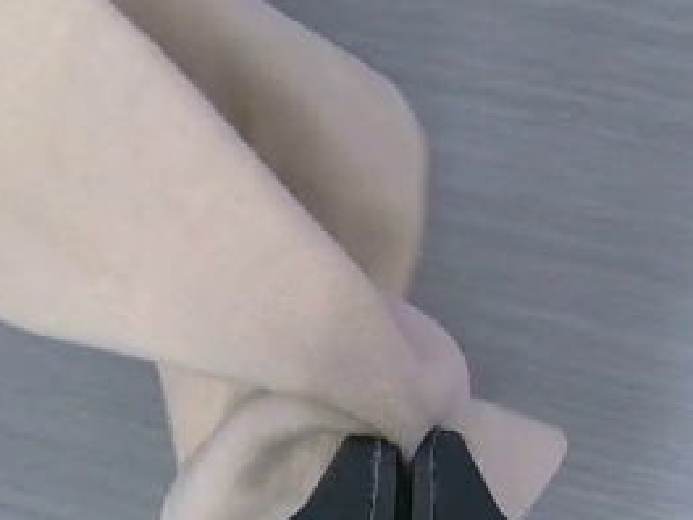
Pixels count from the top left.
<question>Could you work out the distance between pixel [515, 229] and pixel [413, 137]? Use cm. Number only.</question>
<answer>5.1</answer>
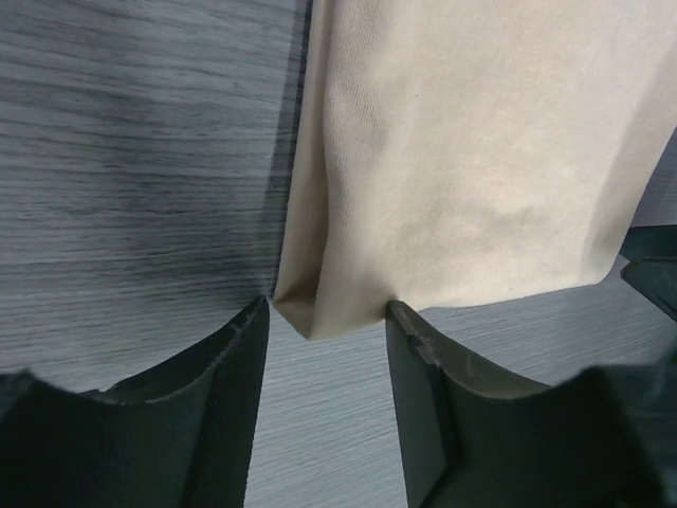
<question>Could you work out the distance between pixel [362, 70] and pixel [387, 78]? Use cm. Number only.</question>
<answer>0.9</answer>
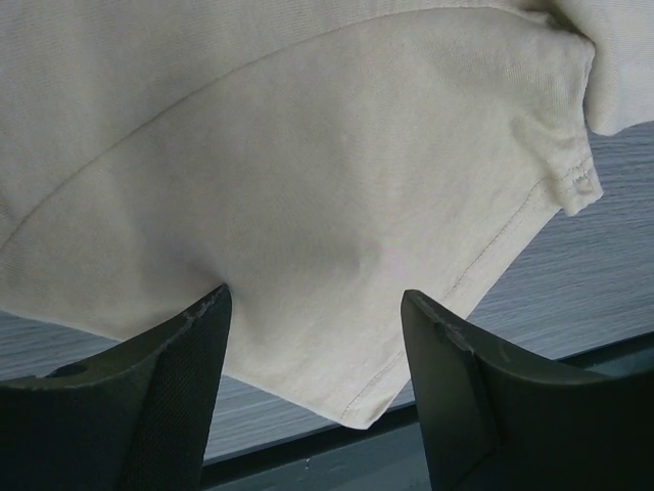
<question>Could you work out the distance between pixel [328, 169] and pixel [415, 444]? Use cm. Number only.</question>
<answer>19.4</answer>
